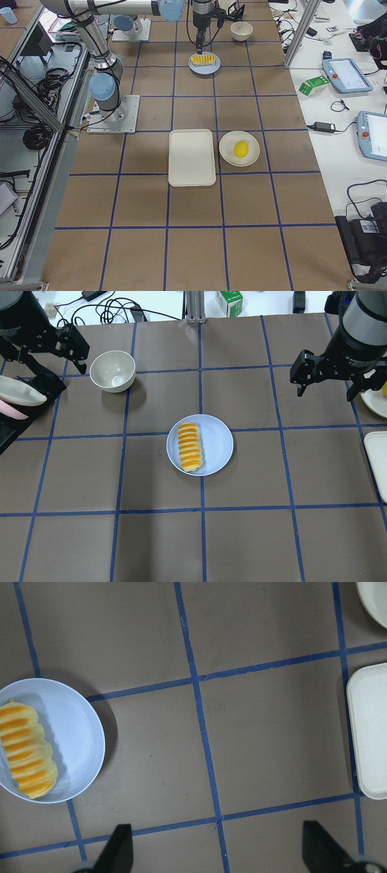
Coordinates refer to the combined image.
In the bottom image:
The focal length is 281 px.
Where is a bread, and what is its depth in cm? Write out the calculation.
Position in the image: (25, 749)
Edge pixels: (13, 701), (41, 796)
Apparent size = sqrt((41 - 13)^2 + (796 - 701)^2) = 99 px
Physical size: about 15.3 cm
Distance = focal length * physical size / apparent size = 281 * 15.3 / 99 = 43.4 cm
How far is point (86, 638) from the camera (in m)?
0.443
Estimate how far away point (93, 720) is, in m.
0.450
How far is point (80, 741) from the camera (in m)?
0.464
